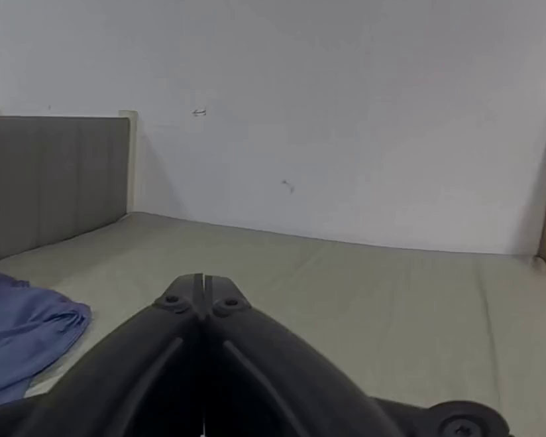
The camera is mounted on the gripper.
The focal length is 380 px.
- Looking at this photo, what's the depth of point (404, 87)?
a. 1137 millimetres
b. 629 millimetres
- a.
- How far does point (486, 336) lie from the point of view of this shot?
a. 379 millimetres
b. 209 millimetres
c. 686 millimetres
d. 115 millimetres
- c.
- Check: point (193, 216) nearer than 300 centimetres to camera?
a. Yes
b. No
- a.
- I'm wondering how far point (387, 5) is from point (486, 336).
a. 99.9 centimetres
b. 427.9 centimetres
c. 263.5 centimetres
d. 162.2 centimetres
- a.
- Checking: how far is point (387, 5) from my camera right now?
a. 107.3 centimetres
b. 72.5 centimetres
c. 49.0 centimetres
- a.
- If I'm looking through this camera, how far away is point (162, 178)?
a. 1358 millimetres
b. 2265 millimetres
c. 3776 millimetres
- a.
